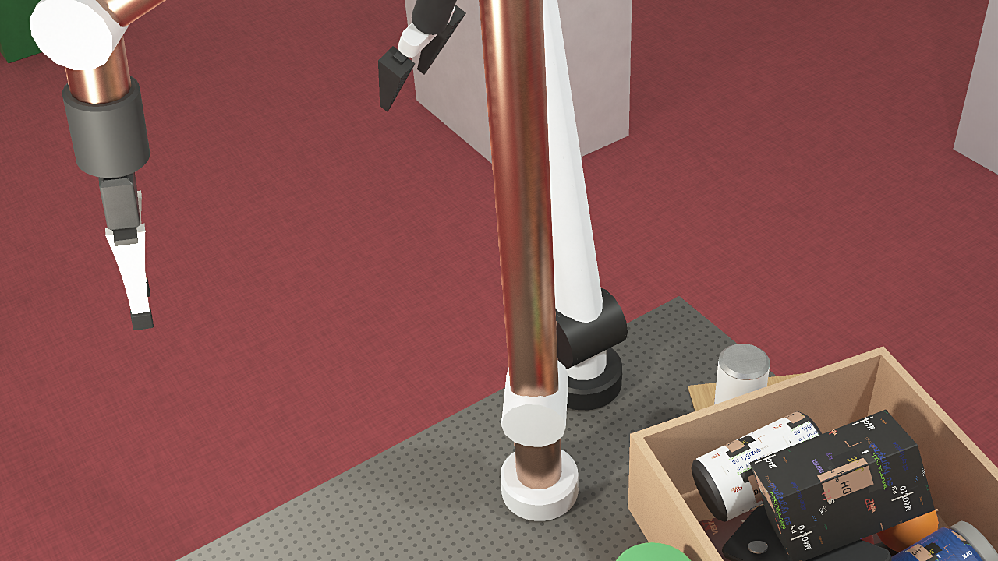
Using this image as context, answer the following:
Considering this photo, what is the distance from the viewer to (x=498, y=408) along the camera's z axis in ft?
4.55

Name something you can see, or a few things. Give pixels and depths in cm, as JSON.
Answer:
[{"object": "coin", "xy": [758, 547], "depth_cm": 112.5}, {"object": "box", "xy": [843, 485], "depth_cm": 106.2}]

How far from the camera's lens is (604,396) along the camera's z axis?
4.476 ft

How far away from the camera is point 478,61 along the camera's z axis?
119.14 inches

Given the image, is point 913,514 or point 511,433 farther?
point 511,433

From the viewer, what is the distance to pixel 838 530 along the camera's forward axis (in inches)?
42.51

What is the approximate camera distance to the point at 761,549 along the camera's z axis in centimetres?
112.1

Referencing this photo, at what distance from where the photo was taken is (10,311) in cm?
286.5

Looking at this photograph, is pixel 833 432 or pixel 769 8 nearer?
pixel 833 432

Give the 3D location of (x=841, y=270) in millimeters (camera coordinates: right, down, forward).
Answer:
(818, -23, 2811)

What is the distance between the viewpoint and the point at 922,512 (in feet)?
3.56

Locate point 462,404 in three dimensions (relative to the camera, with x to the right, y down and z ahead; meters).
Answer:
(-0.079, 0.270, 2.553)

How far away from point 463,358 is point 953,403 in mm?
1055

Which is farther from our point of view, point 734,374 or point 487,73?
point 734,374

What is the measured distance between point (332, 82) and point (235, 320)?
1050 millimetres

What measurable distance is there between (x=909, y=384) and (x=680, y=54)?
2.51 meters

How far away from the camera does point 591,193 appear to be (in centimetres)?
309.0

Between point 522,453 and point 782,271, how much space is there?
68.57 inches
